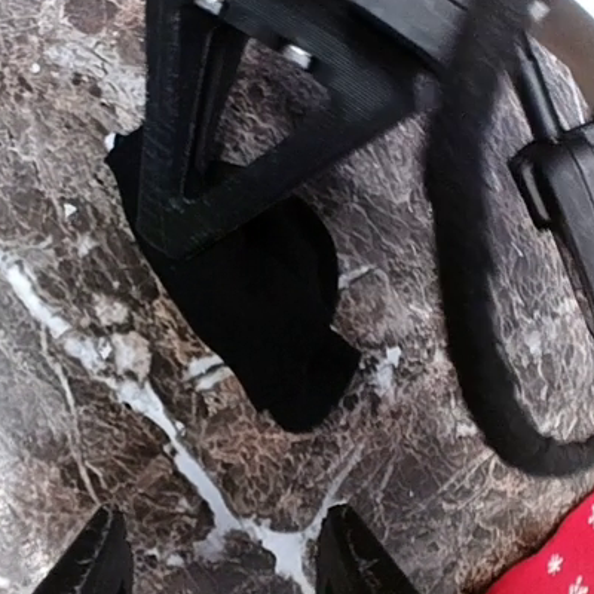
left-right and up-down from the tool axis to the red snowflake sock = Right 16.2 centimeters, down 12.4 centimeters
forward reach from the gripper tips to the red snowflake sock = 3.8 centimeters
